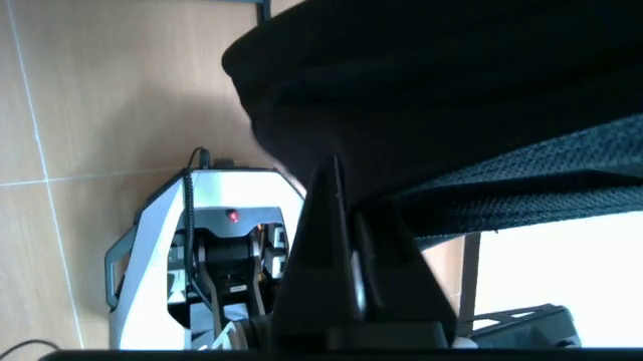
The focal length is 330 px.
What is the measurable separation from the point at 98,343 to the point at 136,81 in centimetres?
82.7

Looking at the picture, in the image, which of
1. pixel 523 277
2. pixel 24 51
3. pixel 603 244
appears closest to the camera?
pixel 24 51

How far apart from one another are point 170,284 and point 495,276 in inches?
56.99

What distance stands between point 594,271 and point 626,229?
202 mm

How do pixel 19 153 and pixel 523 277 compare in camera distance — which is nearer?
pixel 19 153

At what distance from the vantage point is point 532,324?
44.8cm

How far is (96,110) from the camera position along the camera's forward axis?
947 millimetres

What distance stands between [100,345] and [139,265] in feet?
1.36

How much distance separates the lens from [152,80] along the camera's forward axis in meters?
0.99

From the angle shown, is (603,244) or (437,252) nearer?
(603,244)

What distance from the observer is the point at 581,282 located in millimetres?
1265

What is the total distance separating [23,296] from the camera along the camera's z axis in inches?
36.82

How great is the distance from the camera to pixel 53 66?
89.0 centimetres

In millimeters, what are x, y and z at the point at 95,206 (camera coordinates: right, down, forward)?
(-664, 80, 981)

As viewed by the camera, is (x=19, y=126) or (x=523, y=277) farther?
(x=523, y=277)

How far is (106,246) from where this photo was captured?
1.01m

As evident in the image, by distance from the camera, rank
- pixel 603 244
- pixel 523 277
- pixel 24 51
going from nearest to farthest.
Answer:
pixel 24 51, pixel 603 244, pixel 523 277

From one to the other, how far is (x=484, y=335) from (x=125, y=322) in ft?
2.89

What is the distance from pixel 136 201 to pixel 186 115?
1.016 ft

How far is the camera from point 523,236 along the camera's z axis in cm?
144.0

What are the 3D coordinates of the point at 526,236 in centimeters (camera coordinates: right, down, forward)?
(90.9, 24.8, 142.7)

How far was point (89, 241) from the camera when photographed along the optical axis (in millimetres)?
988

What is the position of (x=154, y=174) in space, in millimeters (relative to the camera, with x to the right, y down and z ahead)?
(-517, -14, 1039)
